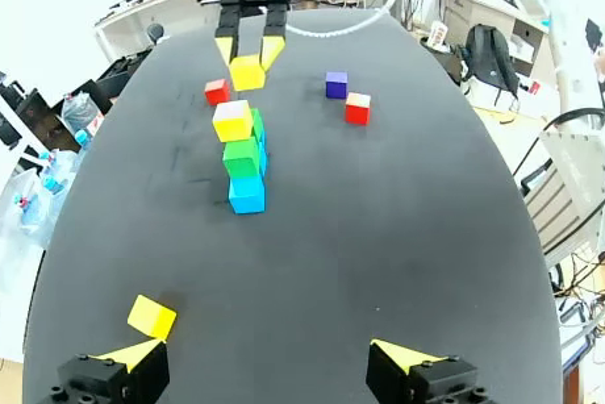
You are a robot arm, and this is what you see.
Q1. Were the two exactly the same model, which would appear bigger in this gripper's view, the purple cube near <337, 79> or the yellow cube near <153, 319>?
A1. The yellow cube

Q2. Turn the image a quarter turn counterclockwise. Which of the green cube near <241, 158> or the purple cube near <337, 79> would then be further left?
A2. The purple cube

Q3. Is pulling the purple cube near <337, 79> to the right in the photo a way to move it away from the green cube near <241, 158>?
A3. Yes

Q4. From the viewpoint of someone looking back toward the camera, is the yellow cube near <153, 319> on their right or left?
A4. Right

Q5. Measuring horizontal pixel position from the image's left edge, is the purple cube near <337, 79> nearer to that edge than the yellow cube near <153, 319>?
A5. No

